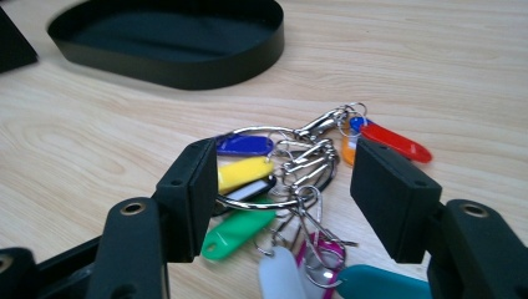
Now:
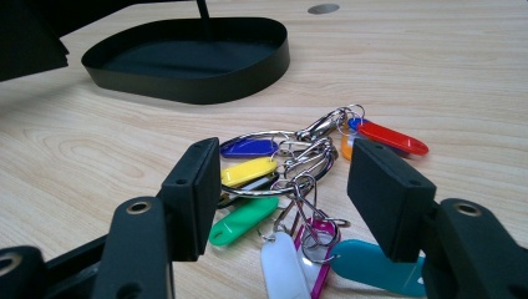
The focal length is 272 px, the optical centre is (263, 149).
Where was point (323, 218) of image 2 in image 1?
[329, 239]
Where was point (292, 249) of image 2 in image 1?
[292, 266]
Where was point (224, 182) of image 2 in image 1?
[219, 184]
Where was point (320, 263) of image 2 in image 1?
[325, 288]
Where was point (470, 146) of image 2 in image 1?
[472, 153]
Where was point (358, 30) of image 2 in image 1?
[356, 14]
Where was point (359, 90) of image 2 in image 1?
[358, 84]
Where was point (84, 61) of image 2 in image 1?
[50, 31]
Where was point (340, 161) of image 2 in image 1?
[341, 165]
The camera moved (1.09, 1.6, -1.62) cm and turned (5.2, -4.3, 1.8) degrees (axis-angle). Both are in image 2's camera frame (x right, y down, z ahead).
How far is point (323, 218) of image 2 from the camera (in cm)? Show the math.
In image 1: (329, 239)
Lens distortion: small
Without the rotation = (329, 239) rotated by (-5.2, 4.3, -1.8) degrees = (357, 267)
Parallax in y = 267 − 218 = 49 px
Pixels from centre = 267 − 149 = 118 px
Depth = (focal length × move down − pixels from centre × move ahead) / parallax = (272 × 1.6 − 118 × (-1.62)) / 49 = (435.2 − (-191.16)) / 49 = 626.36 / 49 = 12.8 cm
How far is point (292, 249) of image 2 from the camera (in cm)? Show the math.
In image 1: (292, 266)
Lens distortion: small
Without the rotation = (292, 266) rotated by (-5.2, 4.3, -1.8) degrees = (319, 297)
Parallax in y = 297 − 249 = 48 px
Pixels from centre = 297 − 149 = 148 px
Depth = (focal length × move down − pixels from centre × move ahead) / parallax = (272 × 1.6 − 148 × (-1.62)) / 48 = (435.2 − (-239.76)) / 48 = 674.96 / 48 = 14.1 cm
